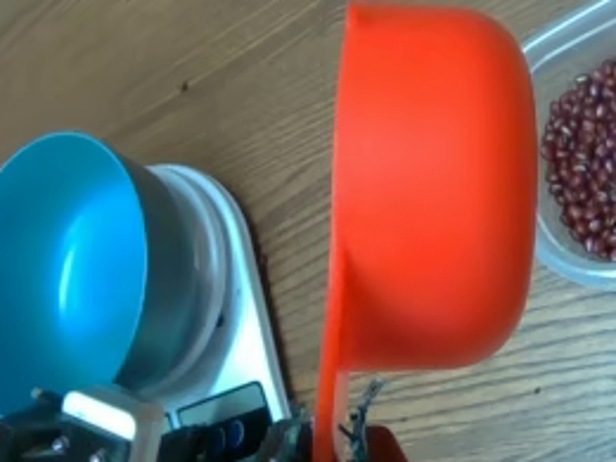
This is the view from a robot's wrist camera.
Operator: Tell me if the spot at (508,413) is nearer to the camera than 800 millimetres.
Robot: yes
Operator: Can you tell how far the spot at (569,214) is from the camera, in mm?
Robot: Approximately 342 millimetres.
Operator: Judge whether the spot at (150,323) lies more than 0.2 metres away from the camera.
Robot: yes
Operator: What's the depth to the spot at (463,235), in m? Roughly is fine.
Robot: It's about 0.09 metres away.
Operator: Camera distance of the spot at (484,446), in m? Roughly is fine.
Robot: Somewhere near 0.39 metres.
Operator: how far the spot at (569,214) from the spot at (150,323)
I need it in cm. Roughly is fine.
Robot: Roughly 22 centimetres in a straight line.
